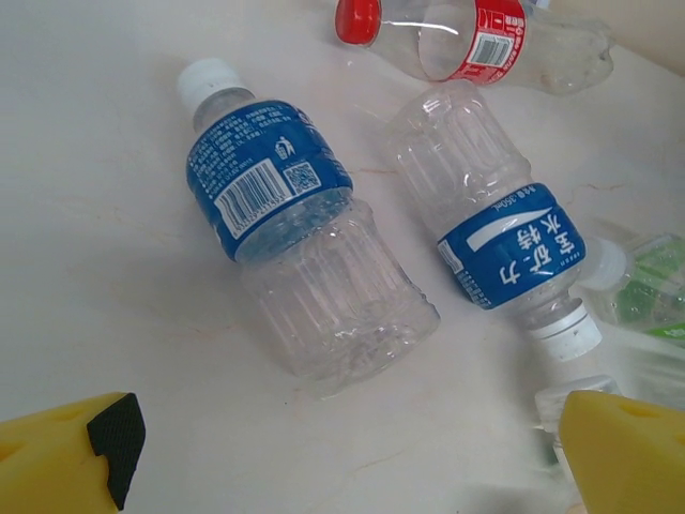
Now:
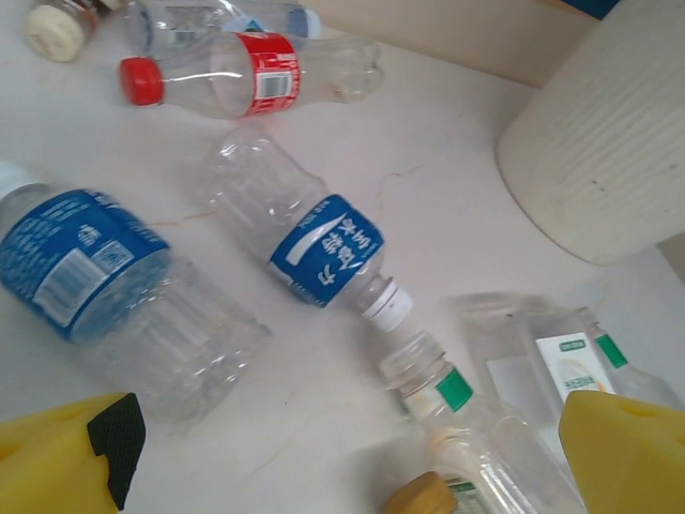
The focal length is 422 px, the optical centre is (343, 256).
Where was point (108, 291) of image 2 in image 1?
[286, 214]
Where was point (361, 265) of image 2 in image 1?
[556, 272]
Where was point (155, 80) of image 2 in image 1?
[373, 18]
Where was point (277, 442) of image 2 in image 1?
[400, 441]
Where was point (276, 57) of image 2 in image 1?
[504, 19]
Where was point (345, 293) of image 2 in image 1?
[521, 301]
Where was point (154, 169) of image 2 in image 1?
[343, 112]
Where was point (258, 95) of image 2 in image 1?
[470, 58]
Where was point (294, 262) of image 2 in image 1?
[475, 248]
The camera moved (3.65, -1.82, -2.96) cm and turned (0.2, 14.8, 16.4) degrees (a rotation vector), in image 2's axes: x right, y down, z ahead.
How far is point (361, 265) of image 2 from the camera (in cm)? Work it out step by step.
Match in image 1: (556, 272)
Lens distortion: small
Corrected for the turn = (556, 272) rotated by (-0.2, -14.8, -16.4) degrees = (430, 231)
Shift in x = 430 - 361 = 69 px
Pixels from centre = 430 - 343 = 87 px
Depth = (focal length × move right - pixels from centre × move ahead) / shift = (422 × 3.65 - 87 × (-2.96)) / 69 = (1540.3 - (-257.52)) / 69 = 1797.82 / 69 = 26.1 cm
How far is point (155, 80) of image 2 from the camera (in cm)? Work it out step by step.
Match in image 1: (373, 18)
Lens distortion: small
Corrected for the turn = (373, 18) rotated by (-0.2, -14.8, -16.4) degrees = (193, 28)
Shift in y = 28 - 80 = -52 px
Pixels from centre = 28 - 256 = -228 px
Depth = (focal length × move down - pixels from centre × move ahead) / shift = (422 × (-1.82) - (-228) × (-2.96)) / (-52) = (-768.04 - 674.88) / (-52) = -1442.92 / (-52) = 27.7 cm
